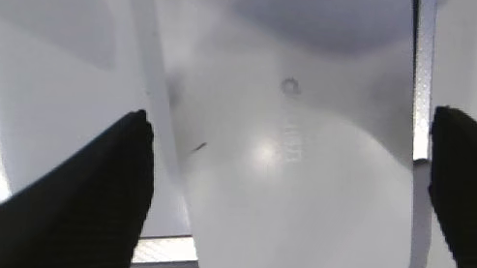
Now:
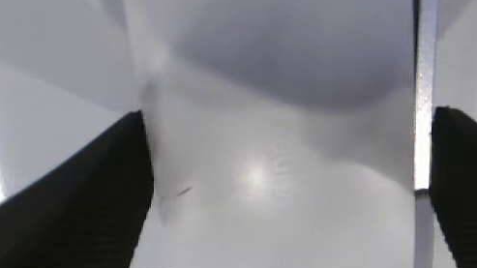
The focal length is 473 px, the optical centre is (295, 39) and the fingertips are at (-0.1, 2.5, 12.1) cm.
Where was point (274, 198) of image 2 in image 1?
[283, 162]
